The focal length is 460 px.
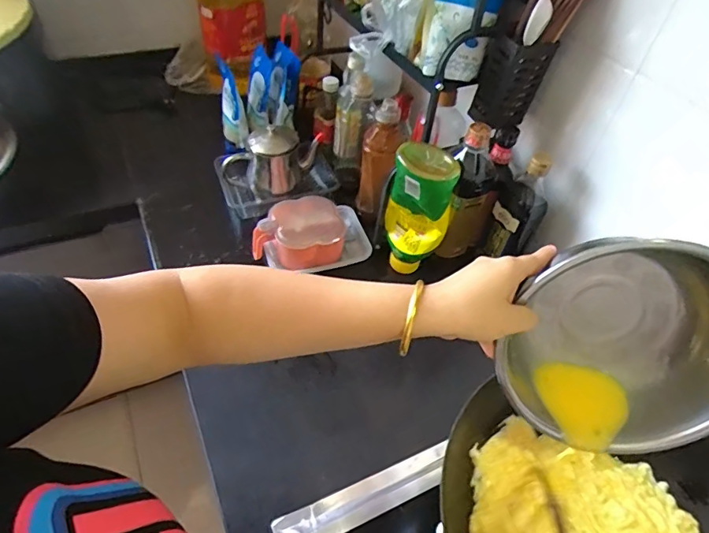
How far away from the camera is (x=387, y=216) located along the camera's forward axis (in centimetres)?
77.1

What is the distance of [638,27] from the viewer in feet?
1.784

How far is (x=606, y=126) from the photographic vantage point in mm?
614

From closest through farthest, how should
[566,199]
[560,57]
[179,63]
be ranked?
[560,57], [566,199], [179,63]

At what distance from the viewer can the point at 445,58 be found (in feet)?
2.033

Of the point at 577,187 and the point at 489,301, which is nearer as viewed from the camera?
the point at 489,301

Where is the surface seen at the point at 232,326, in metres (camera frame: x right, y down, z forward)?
(-0.090, 0.044, 0.338)

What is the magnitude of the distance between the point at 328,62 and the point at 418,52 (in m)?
0.412

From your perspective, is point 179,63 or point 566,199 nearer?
point 566,199

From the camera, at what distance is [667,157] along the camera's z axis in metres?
0.591

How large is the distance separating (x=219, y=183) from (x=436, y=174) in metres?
0.460

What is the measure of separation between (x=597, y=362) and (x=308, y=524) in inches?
14.28

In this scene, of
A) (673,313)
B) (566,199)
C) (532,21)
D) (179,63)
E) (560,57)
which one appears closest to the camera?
(673,313)

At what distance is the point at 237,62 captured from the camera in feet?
3.539

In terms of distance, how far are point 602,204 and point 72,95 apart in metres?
1.095

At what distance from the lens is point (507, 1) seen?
2.136 feet

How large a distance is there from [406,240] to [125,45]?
124.4cm

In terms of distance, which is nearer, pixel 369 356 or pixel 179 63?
pixel 369 356

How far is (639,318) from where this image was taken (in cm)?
43.5

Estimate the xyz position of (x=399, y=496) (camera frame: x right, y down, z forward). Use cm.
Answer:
(5.5, 27.7, 55.2)

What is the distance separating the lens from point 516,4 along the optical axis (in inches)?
25.93

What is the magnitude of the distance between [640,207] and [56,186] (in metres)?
0.949

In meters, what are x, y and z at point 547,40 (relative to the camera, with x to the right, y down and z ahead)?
(0.255, -0.297, 0.603)
